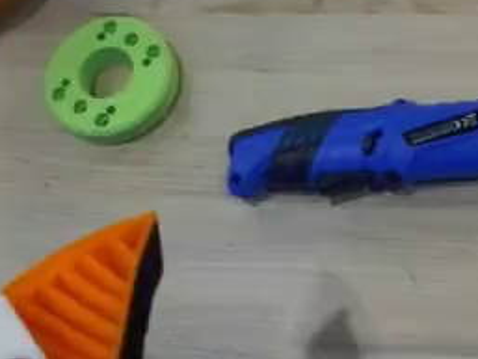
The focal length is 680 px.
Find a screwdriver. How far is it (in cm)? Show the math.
Position in the image: (397, 147)
Edge pixels: (407, 102), (418, 186)
Apparent size = sqrt((418 - 407)^2 + (186 - 102)^2) = 85 px
Actual size: about 5.1 cm
Distance from the camera = focal length * actual size / apparent size = 680 * 5.1 / 85 = 40.8 cm
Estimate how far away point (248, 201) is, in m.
0.44
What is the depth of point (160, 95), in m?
0.45
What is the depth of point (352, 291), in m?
0.41
